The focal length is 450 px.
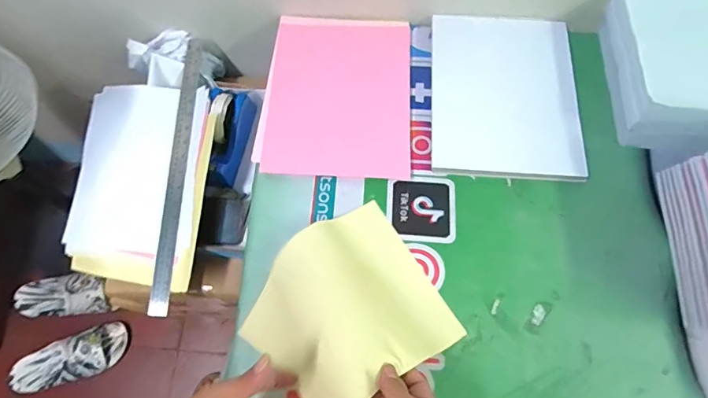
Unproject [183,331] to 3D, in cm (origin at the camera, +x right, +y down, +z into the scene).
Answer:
(-47.5, 36.8, 123.5)

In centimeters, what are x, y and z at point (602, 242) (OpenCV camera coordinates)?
(33.3, 5.9, 60.0)

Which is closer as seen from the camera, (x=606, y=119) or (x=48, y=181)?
(x=606, y=119)

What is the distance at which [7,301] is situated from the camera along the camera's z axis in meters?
1.194

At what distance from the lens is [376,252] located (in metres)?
0.592

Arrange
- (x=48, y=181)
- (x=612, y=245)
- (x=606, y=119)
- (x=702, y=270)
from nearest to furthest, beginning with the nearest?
(x=702, y=270), (x=612, y=245), (x=606, y=119), (x=48, y=181)

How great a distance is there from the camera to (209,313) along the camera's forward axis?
1.249 meters

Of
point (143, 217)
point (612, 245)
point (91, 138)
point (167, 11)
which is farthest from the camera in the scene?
point (167, 11)

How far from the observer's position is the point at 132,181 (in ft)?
2.661

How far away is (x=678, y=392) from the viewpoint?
54.0cm

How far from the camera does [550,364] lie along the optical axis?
0.545 m

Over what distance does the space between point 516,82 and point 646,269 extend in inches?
12.12

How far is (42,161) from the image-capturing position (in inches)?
40.43

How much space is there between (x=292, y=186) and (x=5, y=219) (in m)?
0.859

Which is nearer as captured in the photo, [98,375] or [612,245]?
[612,245]

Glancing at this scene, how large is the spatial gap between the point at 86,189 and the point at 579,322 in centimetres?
78.0

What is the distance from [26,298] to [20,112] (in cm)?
82.1

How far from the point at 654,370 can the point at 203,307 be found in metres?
1.062

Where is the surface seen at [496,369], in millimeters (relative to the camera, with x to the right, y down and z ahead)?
(172, 206, 542)

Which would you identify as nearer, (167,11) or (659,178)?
(659,178)

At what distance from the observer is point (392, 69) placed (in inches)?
27.46

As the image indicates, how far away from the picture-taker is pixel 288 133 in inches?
26.19

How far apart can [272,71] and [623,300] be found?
1.941ft
